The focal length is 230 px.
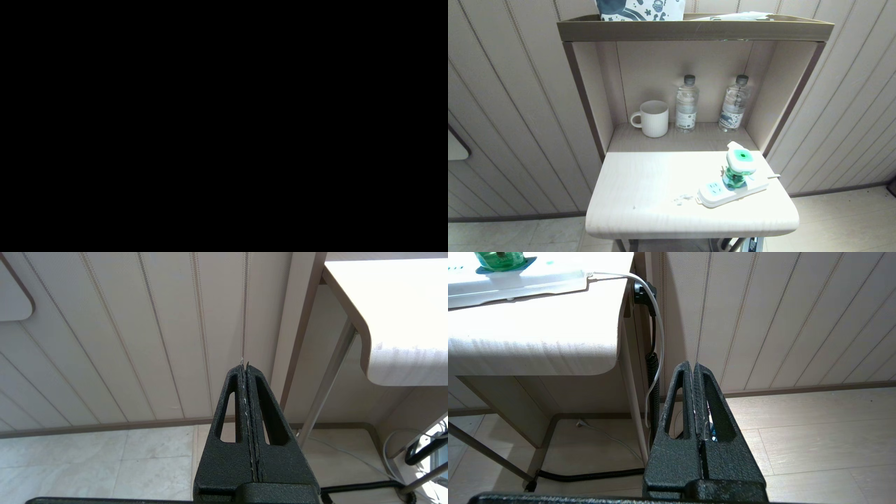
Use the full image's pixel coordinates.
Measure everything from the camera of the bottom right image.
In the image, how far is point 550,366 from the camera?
0.253 meters

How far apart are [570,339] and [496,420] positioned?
3.551 ft

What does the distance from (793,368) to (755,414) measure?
0.252 metres

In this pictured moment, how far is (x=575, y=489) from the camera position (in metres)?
0.850

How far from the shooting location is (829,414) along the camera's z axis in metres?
0.973

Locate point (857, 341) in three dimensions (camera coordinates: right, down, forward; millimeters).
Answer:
(636, -129, 768)

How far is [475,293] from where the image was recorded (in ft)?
0.792

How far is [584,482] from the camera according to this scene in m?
0.863

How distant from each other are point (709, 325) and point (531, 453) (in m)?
0.847

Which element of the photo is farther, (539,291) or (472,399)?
(472,399)

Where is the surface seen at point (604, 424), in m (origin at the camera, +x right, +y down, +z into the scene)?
(-0.312, 0.206, 1.021)

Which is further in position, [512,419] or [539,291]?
[512,419]

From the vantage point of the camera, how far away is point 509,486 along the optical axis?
829 millimetres

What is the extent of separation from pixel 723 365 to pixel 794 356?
0.258 meters

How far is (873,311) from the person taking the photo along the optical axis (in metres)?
0.676

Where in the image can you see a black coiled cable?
[650, 375]

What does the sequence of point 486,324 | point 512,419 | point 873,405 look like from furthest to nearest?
point 873,405
point 512,419
point 486,324

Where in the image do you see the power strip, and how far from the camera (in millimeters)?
(518, 284), 246 millimeters

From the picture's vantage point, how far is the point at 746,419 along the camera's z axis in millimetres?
979
